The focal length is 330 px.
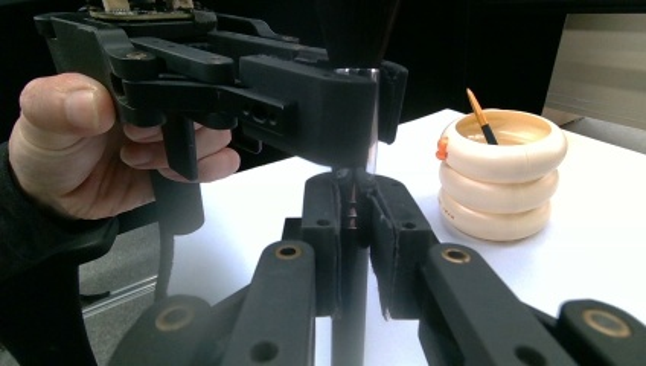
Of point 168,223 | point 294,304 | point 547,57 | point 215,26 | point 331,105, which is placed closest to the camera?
point 294,304

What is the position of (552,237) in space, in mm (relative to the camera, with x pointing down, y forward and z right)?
(49, 302, 213)

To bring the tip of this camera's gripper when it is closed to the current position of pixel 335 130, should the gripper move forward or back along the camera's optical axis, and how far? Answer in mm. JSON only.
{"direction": "back", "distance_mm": 29}

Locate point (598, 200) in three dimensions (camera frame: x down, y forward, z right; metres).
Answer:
(0.017, 0.334, 0.281)

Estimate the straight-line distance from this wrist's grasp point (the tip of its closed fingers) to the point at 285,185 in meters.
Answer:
0.357

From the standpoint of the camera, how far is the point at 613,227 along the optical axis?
300mm

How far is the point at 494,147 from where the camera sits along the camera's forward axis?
0.265m

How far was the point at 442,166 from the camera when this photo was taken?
1.048ft

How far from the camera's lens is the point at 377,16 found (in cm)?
7.7

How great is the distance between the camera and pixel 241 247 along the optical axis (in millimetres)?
363

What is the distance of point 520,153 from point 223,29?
231 millimetres

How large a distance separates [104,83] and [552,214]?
37.9 cm

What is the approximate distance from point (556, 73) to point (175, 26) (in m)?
1.721

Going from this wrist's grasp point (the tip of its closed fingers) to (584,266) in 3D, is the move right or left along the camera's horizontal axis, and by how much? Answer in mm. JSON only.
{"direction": "right", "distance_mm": 208}

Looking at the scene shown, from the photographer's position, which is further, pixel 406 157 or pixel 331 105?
pixel 406 157

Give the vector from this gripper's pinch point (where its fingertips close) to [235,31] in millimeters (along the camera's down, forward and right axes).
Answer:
(-81, 46, -51)

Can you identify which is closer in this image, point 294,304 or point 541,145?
point 294,304

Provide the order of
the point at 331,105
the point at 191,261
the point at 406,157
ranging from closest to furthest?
1. the point at 331,105
2. the point at 191,261
3. the point at 406,157

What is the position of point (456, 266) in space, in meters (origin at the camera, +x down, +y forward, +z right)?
(0.016, 0.065, 0.027)

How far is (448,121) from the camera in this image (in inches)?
22.07

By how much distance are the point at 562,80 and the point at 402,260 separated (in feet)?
5.690

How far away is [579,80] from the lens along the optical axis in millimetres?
1347

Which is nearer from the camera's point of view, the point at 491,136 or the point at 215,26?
the point at 215,26

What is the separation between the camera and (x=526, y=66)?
1.163 metres

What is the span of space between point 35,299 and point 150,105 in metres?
0.361

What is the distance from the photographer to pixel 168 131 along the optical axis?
0.394 ft

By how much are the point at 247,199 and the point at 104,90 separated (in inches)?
13.17
